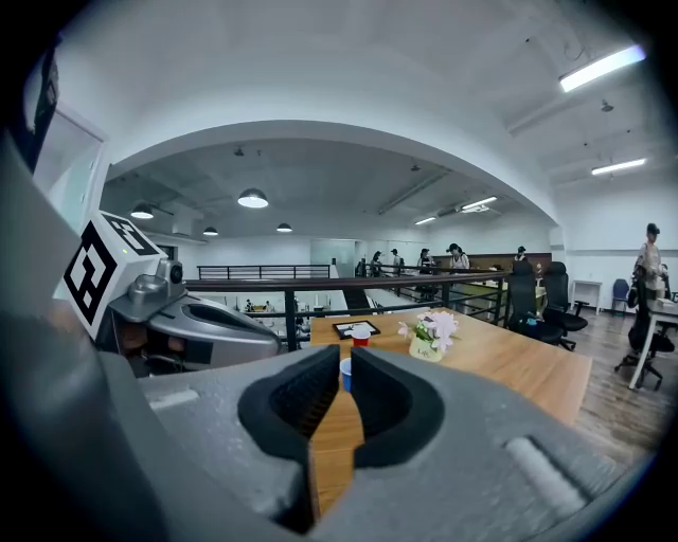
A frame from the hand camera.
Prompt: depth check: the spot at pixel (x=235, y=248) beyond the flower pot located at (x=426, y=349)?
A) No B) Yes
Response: B

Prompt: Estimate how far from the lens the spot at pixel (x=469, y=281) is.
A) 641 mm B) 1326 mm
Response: B

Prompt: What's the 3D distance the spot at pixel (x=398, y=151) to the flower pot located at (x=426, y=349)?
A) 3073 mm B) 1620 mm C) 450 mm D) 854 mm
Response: B

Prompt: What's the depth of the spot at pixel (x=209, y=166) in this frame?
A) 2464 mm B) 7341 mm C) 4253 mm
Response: A

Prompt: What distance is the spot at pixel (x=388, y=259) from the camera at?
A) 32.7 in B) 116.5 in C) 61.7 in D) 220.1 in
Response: D

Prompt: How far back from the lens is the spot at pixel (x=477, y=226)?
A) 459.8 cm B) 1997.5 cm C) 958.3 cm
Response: A

